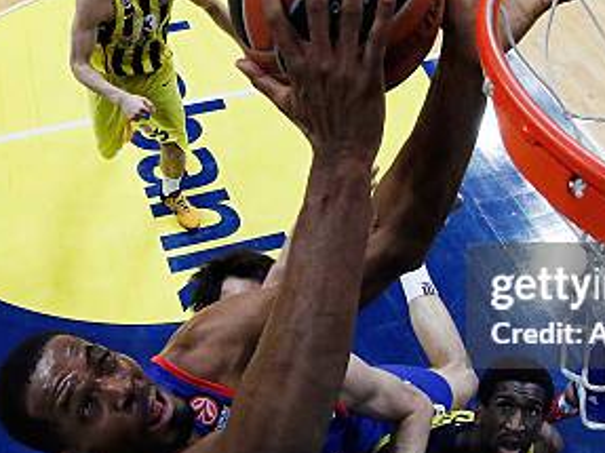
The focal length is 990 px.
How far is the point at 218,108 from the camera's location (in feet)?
21.6

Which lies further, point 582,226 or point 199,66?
point 199,66

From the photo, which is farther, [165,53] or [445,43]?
[165,53]

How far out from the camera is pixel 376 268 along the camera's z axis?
90.2 inches

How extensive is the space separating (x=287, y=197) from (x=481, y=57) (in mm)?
3774

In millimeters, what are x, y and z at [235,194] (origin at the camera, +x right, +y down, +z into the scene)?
(-400, -192, 5908)

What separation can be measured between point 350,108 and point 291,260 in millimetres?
249

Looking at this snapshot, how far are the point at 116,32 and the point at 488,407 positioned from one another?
2.97 metres

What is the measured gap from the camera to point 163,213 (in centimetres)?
584

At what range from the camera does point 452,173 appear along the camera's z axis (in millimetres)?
2247

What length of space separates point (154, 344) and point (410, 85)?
2670mm

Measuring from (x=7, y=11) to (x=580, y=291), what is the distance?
5.73 meters

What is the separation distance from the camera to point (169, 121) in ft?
18.3

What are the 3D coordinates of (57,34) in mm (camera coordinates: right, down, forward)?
(-1840, -1449, 7440)

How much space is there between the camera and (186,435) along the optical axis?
2497 millimetres

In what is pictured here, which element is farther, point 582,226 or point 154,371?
point 154,371

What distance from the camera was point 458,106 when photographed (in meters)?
2.20

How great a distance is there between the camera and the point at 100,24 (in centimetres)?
512

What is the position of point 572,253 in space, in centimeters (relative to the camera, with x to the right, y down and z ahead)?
(131, 13, 476)

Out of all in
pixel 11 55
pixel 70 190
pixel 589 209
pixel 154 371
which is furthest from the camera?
pixel 11 55

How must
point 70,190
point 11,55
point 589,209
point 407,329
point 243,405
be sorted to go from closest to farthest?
point 243,405 → point 589,209 → point 407,329 → point 70,190 → point 11,55

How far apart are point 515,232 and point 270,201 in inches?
56.5

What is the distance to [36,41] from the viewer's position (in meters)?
7.39
